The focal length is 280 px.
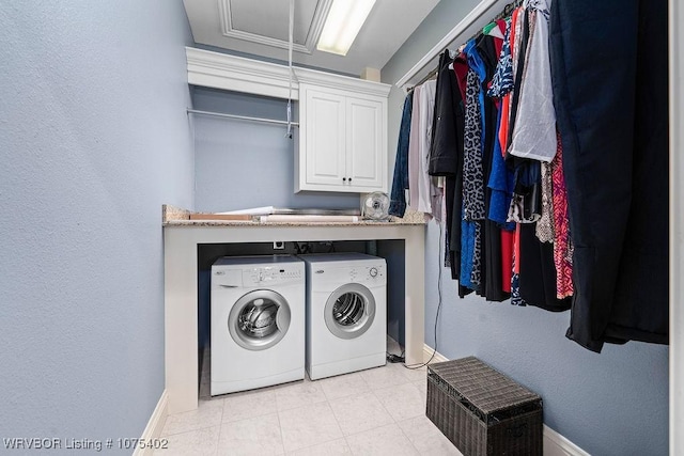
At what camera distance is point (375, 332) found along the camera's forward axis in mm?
2023

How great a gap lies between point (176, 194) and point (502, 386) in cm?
217

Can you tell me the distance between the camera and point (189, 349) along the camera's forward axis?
5.08 ft

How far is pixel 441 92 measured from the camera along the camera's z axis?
46.1 inches

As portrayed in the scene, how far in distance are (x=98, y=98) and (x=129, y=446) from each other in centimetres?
121

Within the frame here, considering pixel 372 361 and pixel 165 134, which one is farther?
pixel 372 361

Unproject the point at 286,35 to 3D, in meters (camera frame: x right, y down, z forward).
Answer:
(-0.48, -1.68, 2.43)

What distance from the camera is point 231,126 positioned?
2.58m

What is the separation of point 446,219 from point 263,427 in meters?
1.39

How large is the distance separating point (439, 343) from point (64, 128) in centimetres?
222

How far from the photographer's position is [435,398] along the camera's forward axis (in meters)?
1.45

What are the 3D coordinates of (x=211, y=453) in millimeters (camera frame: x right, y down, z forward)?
(-601, 1035, 1273)

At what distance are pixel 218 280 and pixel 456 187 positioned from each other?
4.61 feet

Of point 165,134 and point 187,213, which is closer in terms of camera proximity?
point 165,134

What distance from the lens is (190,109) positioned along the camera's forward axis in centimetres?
223

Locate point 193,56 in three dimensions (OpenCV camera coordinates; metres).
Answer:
(-1.18, -1.37, 2.21)

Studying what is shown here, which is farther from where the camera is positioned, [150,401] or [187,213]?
[187,213]

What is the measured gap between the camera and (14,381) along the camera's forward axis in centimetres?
54

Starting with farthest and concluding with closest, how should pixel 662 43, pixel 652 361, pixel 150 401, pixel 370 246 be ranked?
pixel 370 246, pixel 150 401, pixel 652 361, pixel 662 43

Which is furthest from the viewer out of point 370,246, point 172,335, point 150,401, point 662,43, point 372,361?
point 370,246

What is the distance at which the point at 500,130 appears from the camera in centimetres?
89

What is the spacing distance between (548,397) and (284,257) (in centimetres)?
169

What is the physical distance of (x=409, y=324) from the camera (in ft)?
6.82
